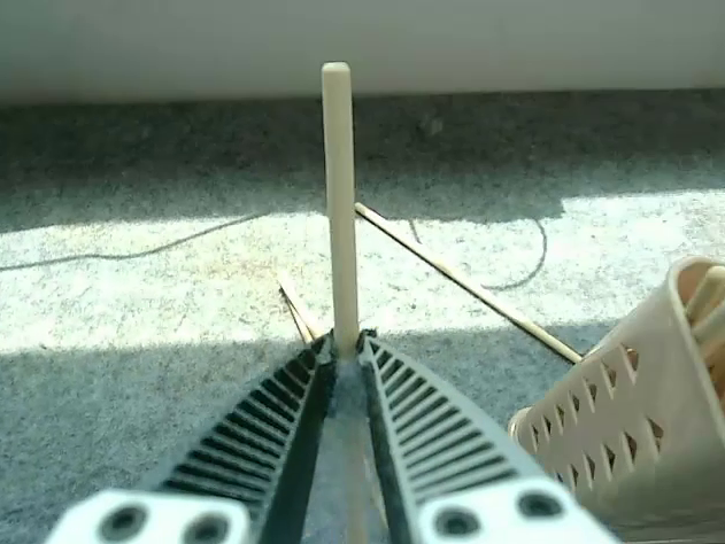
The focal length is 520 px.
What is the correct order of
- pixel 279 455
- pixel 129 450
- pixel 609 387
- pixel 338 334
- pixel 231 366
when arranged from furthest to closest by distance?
pixel 231 366, pixel 129 450, pixel 609 387, pixel 338 334, pixel 279 455

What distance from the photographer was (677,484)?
0.167 m

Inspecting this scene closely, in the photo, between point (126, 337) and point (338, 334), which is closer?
point (338, 334)

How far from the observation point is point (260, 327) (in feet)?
1.051

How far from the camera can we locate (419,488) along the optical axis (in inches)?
3.16

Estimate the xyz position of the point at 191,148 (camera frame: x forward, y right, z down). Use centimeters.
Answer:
(39.7, -13.1, -9.4)

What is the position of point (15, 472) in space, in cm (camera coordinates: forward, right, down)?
(26.1, -17.5, 10.1)

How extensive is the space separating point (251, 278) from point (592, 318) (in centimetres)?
22.8

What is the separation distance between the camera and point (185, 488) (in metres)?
0.083

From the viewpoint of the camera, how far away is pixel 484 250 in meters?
0.372

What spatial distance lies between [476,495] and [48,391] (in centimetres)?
28.5

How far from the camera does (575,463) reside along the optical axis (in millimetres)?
228

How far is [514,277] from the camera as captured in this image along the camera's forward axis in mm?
362

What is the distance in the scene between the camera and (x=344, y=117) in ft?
0.380

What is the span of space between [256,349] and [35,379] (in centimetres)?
12.1

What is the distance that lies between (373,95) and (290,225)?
0.160 meters

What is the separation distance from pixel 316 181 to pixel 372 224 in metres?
0.057

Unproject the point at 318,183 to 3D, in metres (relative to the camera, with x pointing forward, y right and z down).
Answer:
(0.392, -0.033, -0.067)

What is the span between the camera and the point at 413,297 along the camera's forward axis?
1.130 feet

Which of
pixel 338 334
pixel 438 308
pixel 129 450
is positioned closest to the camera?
pixel 338 334

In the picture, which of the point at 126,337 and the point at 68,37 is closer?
the point at 126,337

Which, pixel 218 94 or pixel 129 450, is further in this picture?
pixel 218 94

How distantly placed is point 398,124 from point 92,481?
33.3 centimetres
